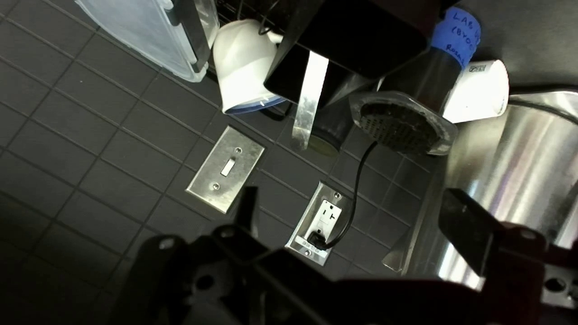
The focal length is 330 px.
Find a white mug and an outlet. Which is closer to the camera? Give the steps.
White mug: at (244, 63), depth ~ 37.1 cm
Outlet: at (326, 216), depth ~ 50.5 cm
Depths: 37.1 < 50.5
Answer: white mug
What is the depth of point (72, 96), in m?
0.441
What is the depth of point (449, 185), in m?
0.373
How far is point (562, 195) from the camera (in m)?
0.336
